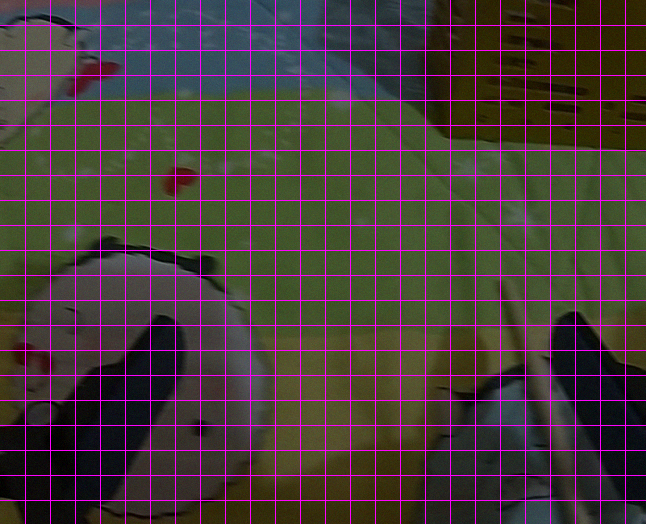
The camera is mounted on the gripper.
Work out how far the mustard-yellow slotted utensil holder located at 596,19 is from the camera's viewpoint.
Close to 5.5 inches.
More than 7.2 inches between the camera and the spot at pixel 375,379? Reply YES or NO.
NO
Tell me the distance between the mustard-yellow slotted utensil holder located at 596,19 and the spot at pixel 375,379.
Looks like 6.3 inches.
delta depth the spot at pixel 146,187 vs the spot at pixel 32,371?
It's 1.6 inches farther away.
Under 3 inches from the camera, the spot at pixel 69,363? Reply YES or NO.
NO
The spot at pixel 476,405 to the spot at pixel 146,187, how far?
Estimated: 5.9 inches.
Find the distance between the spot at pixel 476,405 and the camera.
Close to 5.3 inches.
